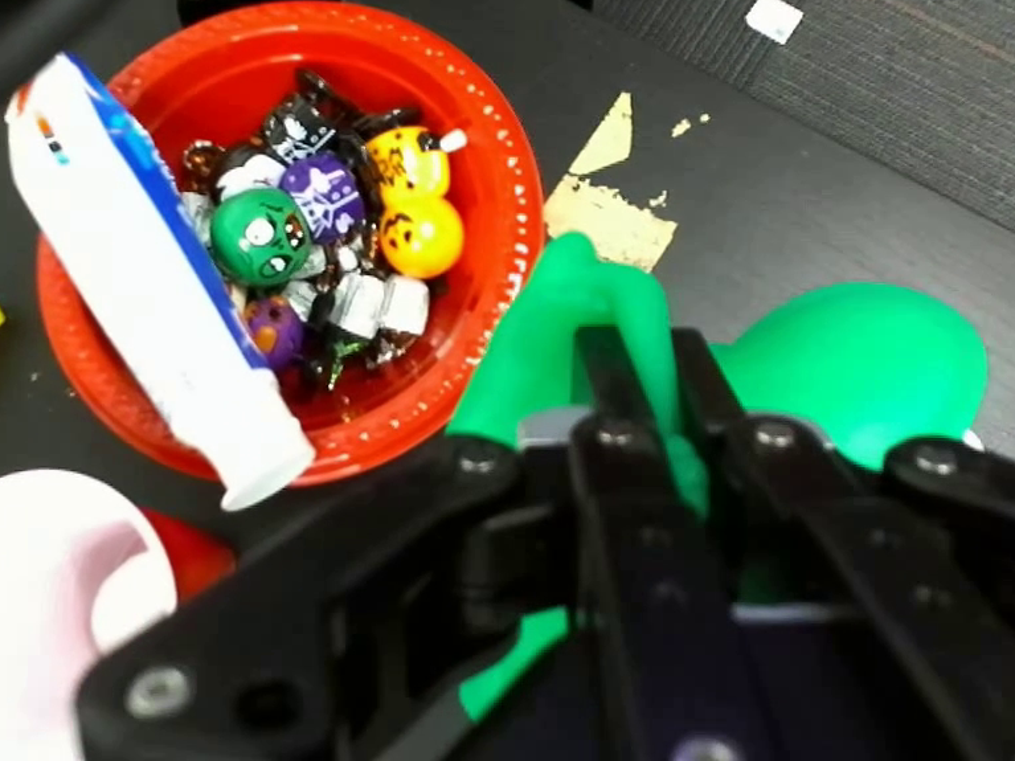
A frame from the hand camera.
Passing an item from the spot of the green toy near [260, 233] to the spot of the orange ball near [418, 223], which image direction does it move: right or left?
right

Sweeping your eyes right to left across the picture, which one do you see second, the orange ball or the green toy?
the green toy

